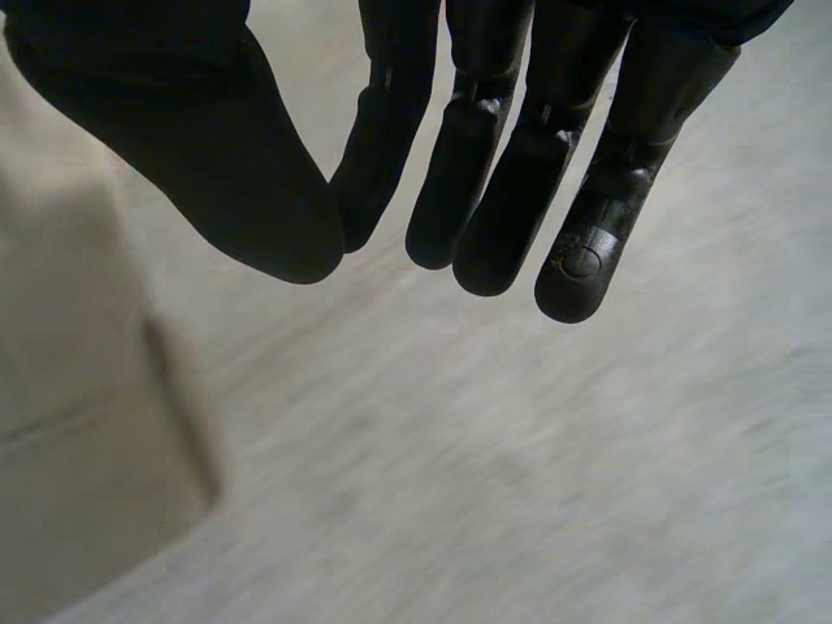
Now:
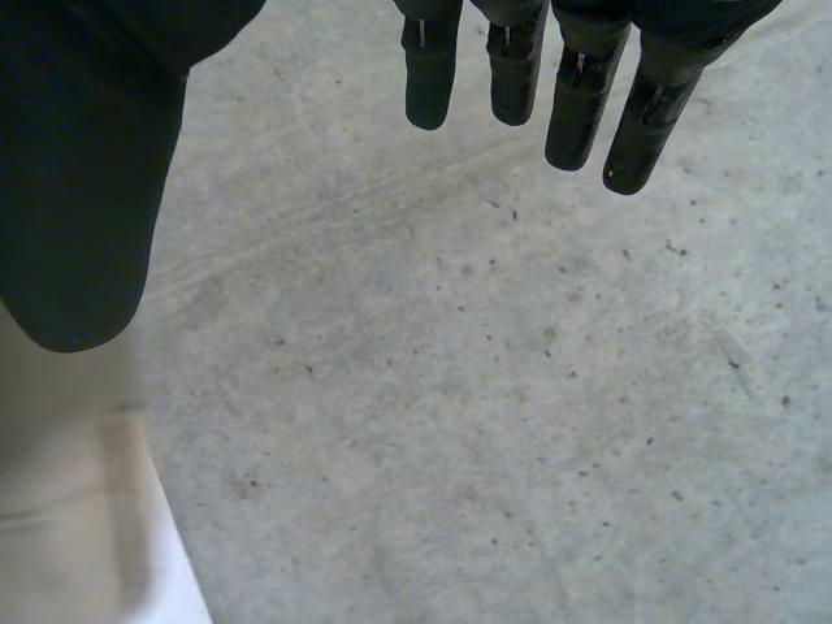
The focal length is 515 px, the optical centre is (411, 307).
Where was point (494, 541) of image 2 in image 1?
out of view
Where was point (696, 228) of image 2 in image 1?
[463, 360]
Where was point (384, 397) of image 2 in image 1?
[202, 604]
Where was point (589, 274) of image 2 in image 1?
[377, 428]
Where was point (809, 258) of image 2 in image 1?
[564, 361]
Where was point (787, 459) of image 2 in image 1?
[586, 549]
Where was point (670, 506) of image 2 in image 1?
out of view
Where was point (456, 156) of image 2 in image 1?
[237, 349]
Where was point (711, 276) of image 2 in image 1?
[486, 400]
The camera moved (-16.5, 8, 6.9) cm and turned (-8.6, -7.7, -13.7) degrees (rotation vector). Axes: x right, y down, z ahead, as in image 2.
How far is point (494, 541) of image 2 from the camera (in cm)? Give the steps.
In image 1: out of view, so can't triangulate
Depth by eye: about 48.4 cm
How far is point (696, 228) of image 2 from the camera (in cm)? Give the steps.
In image 1: (463, 360)
Lens distortion: small
Without the rotation = (463, 360) rotated by (8.6, 7.7, 13.7) degrees = (528, 303)
Shift in x = 528 - 696 = -168 px
Pixels from centre = 528 - 411 = 117 px
Depth = (focal length * move right - pixels from centre * move ahead) / shift = (515 * (-16.5) - 117 * 6.9) / (-168) = (-8497.5 - 807.3) / (-168) = -9304.8 / (-168) = 55.4 cm
